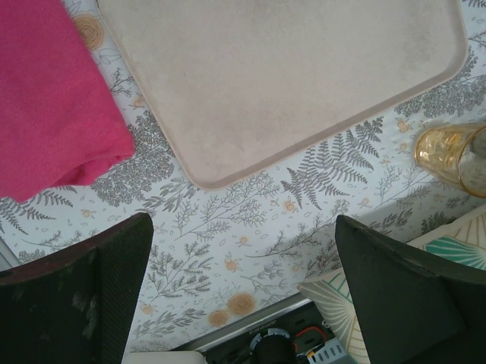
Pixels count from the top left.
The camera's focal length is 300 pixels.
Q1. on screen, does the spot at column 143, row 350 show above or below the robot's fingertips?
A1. Below

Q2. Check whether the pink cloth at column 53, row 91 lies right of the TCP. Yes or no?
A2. No

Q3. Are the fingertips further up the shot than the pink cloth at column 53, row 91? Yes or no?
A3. No

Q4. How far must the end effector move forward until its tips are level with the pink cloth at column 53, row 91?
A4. 19.1 cm

